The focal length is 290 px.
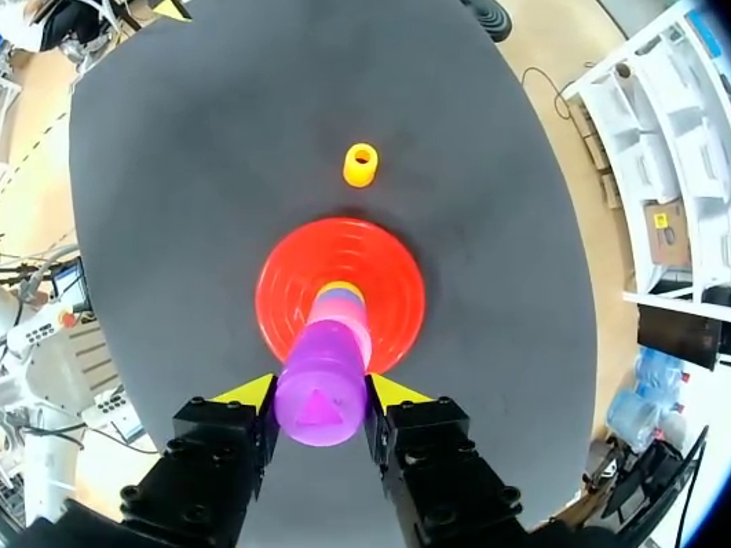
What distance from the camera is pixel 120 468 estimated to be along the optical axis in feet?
3.28

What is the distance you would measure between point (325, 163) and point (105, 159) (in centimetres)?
33.0

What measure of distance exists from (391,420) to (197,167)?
326 mm

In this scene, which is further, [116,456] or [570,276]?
[116,456]

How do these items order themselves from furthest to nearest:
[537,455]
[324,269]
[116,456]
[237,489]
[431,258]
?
[116,456] → [537,455] → [431,258] → [324,269] → [237,489]

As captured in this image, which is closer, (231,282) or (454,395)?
(231,282)

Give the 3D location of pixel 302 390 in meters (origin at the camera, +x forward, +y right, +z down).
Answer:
(0.114, -0.026, 0.049)

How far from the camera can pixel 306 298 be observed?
27.3 cm

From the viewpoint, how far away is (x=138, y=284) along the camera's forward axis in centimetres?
28.4

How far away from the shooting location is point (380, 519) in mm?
318

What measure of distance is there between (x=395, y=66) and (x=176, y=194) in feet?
1.00

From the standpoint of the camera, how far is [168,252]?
0.934ft

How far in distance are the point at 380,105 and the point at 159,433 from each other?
526 millimetres

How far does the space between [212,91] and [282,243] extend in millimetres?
227

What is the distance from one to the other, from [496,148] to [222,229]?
33.0cm

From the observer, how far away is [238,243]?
29.0 centimetres

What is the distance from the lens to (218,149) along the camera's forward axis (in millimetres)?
281

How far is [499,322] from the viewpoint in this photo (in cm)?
31.3

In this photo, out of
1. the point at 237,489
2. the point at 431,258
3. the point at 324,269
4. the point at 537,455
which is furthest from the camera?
the point at 537,455

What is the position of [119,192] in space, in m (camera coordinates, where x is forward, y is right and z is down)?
(0.273, -0.323, -0.112)

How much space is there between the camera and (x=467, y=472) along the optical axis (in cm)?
7.5

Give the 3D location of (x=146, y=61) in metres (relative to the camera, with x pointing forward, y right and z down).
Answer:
(0.258, -0.322, -0.334)

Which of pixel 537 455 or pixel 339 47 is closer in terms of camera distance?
pixel 339 47
